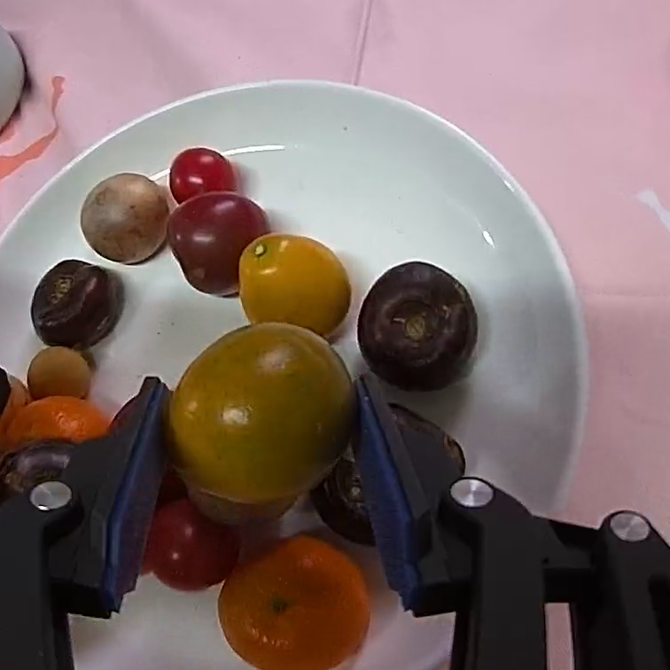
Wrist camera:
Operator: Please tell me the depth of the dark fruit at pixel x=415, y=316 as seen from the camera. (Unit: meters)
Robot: 0.171 m
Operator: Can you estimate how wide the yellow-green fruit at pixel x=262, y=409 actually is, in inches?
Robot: 1.5 in
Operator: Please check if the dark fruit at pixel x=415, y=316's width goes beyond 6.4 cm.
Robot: no
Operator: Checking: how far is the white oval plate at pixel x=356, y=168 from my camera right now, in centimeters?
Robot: 22.3 cm
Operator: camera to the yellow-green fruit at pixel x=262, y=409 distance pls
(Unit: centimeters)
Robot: 9.8 cm
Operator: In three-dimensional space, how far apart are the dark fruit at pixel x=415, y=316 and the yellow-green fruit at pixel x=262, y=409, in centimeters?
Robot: 8.8 cm
